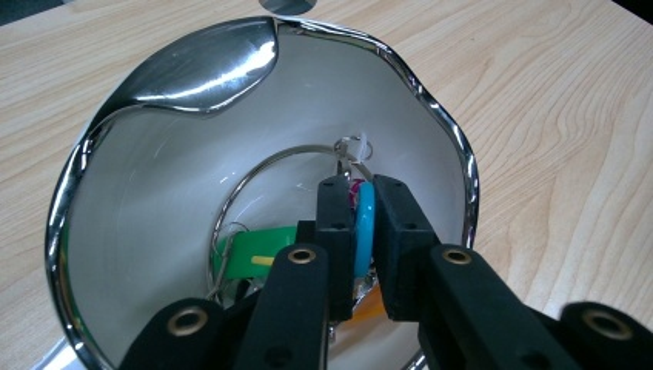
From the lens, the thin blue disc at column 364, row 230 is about 8.9 centimetres away.
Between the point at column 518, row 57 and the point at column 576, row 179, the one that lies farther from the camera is the point at column 518, row 57.
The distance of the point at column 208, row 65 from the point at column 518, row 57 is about 27.1 centimetres.
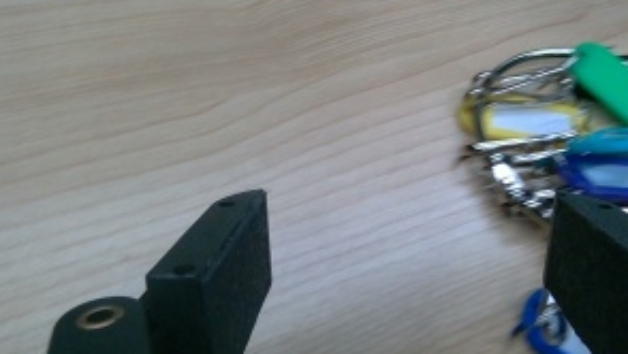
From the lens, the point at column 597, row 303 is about 7.5 centimetres away.
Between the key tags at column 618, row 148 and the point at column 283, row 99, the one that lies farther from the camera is the point at column 283, row 99.
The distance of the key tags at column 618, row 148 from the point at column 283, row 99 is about 11.1 centimetres.
